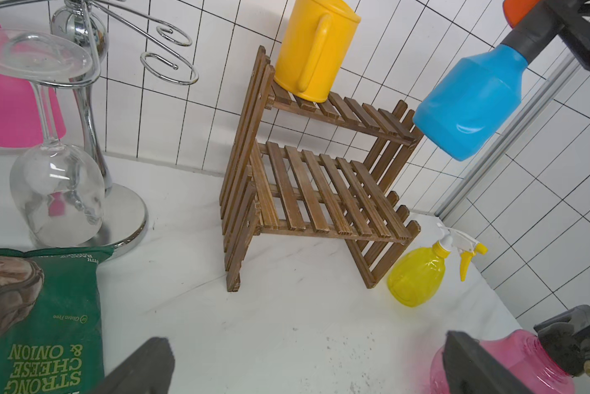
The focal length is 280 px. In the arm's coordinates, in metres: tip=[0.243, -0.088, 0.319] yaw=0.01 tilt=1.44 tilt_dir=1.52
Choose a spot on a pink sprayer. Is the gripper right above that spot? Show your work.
Pink sprayer: pixel (571, 346)
Spot straight below the gripper: below the picture
Offset right in the picture ≈ 0.365 m
Offset up in the picture ≈ 0.108 m
Picture right, in the arm's axes = (cos(yaw), sin(yaw)) = (cos(0.01), sin(0.01)) = (1.000, 0.010)
Picture up, in the arm's axes = (-sin(yaw), cos(yaw)) = (-0.010, 1.000)
Move = offset right × picture right + offset up × picture up = 0.365 × (1.000, 0.010) + 0.108 × (-0.010, 1.000) = (0.364, 0.112) m
New position = tip + move = (0.243, -0.088) + (0.364, 0.112) = (0.607, 0.024) m
Distance to move = √(0.364² + 0.112²) = 0.381 m
Lined up (within 0.02 m)? 0.381 ≥ 0.02, so no
